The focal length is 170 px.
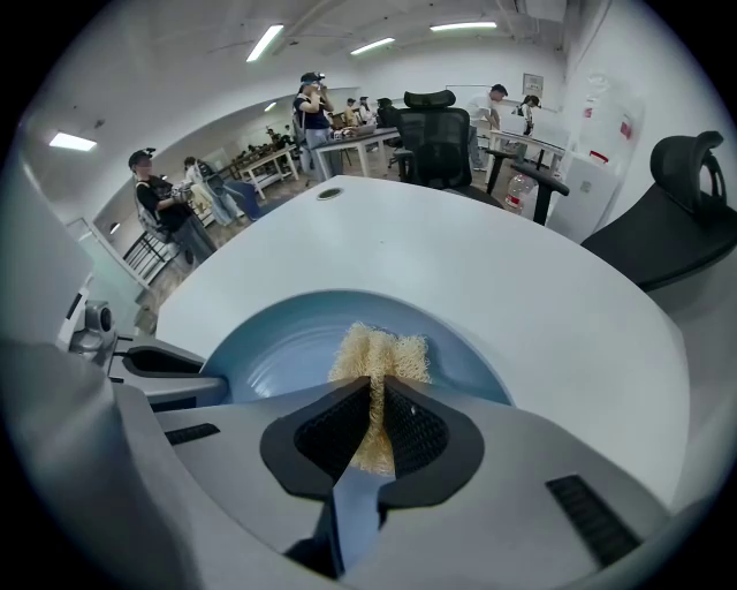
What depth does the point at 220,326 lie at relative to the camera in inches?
7.07

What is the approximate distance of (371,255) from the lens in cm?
21.1

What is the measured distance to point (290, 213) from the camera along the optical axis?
33.7 cm

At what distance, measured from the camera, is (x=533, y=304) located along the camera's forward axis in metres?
0.138

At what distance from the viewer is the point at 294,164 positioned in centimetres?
348.1

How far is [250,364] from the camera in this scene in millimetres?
133

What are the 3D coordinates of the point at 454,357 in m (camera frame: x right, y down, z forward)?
(0.052, 0.042, 0.107)

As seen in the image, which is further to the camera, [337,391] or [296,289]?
[296,289]

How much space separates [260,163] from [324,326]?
187.15 inches

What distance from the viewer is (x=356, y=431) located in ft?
0.286

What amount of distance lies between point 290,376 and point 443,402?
121 mm

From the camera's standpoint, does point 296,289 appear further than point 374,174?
No

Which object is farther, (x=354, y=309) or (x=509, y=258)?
(x=509, y=258)

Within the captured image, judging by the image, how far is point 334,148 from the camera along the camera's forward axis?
1502mm

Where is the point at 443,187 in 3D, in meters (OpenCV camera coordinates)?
(0.487, -0.781, 1.103)

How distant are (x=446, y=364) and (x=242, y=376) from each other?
0.173 metres

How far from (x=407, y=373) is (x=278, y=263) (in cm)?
22.9

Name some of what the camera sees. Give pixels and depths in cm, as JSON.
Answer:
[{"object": "yellow sponge", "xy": [380, 358], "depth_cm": 11.7}]
